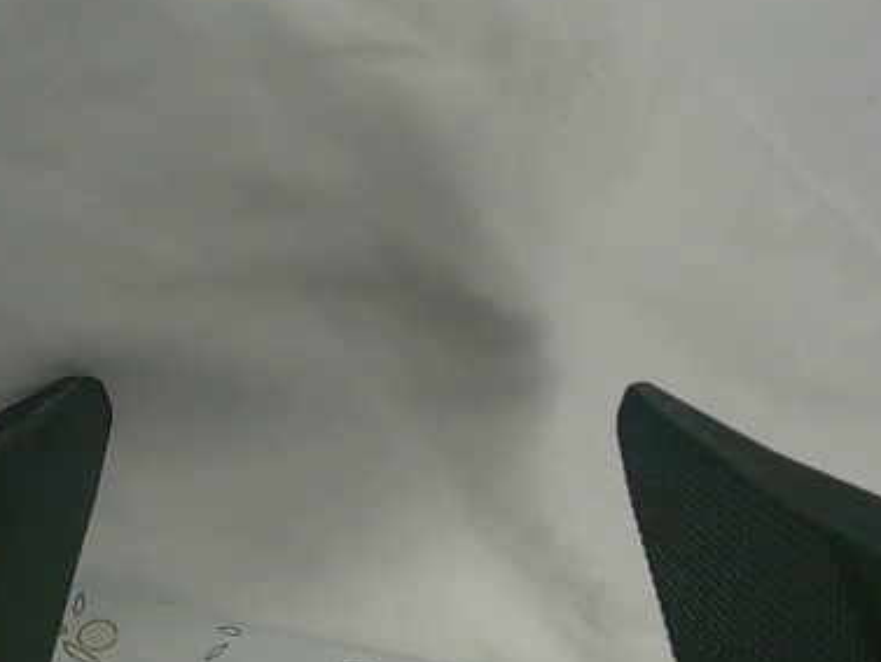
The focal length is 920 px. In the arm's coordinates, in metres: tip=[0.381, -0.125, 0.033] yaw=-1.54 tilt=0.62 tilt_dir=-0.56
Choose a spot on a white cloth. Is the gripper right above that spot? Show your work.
White cloth: at (372, 94)
Going straight down, the gripper lands at: (317, 357)
Offset right in the image ≈ 0.009 m
Offset up in the image ≈ 0.047 m
Image right, in the arm's axes = (cos(yaw), sin(yaw)) = (cos(-1.54), sin(-1.54)) = (0.031, -1.000)
Image up, in the arm's axes = (-sin(yaw), cos(yaw)) = (1.000, 0.031)
Move = offset right × image right + offset up × image up = 0.009 × (0.031, -1.000) + 0.047 × (1.000, 0.031) = (0.047, -0.008) m
Target = tip + move = (0.381, -0.125) + (0.047, -0.008) = (0.428, -0.133) m
Length of the move = √(0.047² + (-0.008)²) = 0.048 m
Lined up (within 0.02 m)? 0.048 ≥ 0.02, so no
